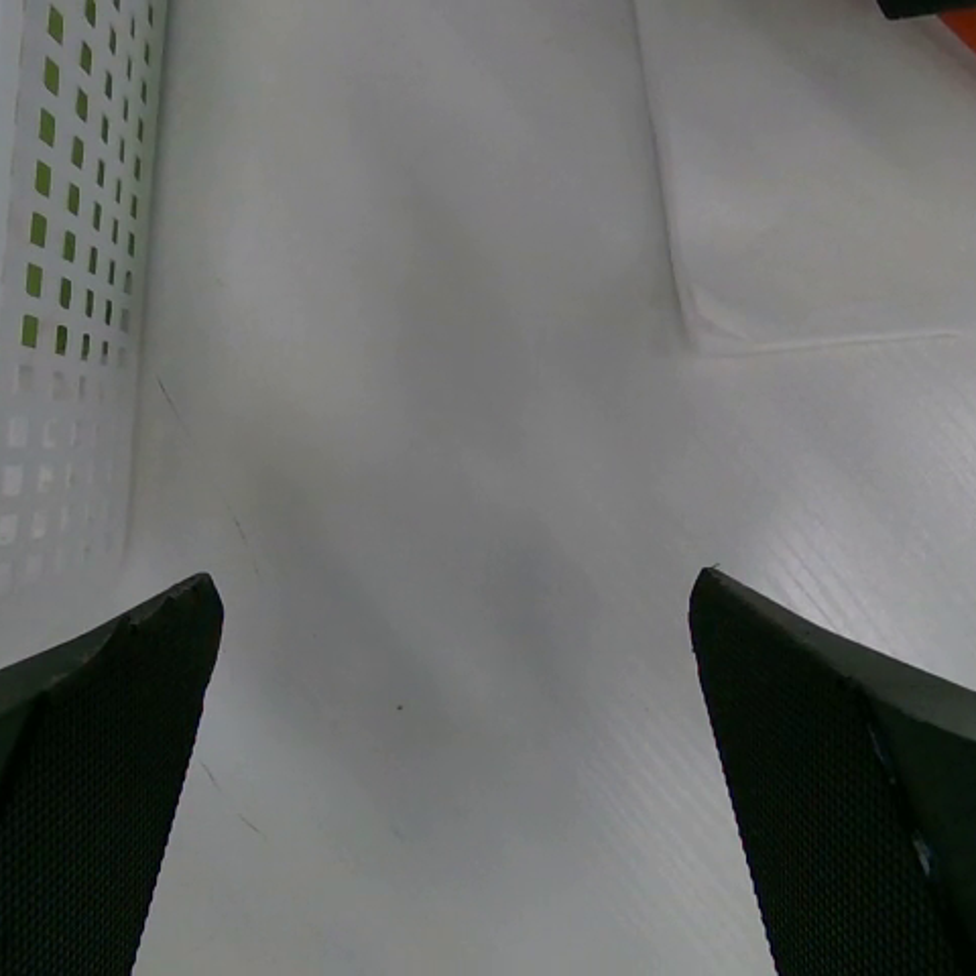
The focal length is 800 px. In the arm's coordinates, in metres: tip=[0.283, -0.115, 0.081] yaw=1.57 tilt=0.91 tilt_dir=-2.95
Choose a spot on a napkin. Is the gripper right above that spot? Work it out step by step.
Napkin: at (861, 184)
Going straight down, the gripper lands at: (513, 559)
Error right in the image ≈ 0.088 m
Error up in the image ≈ 0.094 m
Image right, in the arm's axes = (cos(yaw), sin(yaw)) = (cos(1.57), sin(1.57)) = (0.001, 1.000)
Image up, in the arm's axes = (-sin(yaw), cos(yaw)) = (-1.000, 0.001)
Move = error right × image right + error up × image up = 0.088 × (0.001, 1.000) + 0.094 × (-1.000, 0.001) = (-0.094, 0.088) m
Goal = tip + move = (0.283, -0.115) + (-0.094, 0.088) = (0.189, -0.027) m
Length of the move = √((-0.094)² + 0.088²) = 0.129 m
Lined up (within 0.02 m)? 0.129 ≥ 0.02, so no
